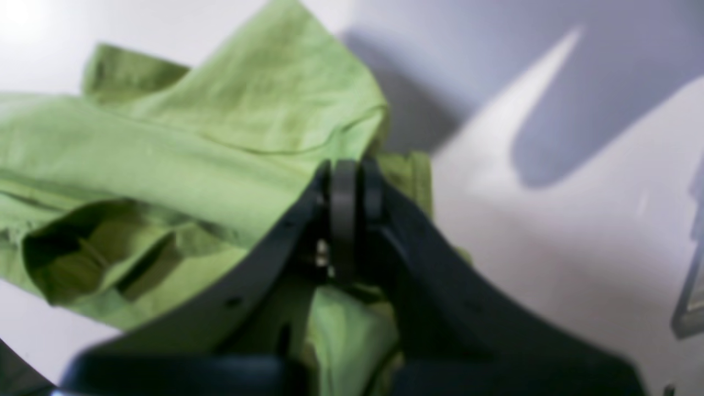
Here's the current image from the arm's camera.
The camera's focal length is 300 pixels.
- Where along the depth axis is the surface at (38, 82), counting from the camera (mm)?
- 199 mm
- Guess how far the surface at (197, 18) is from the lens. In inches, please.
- 7.3 in
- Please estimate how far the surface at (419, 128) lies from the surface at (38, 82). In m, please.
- 0.255 m
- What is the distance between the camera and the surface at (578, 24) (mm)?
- 153 mm
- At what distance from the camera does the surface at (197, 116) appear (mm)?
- 153 mm
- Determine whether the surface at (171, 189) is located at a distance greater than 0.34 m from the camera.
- No
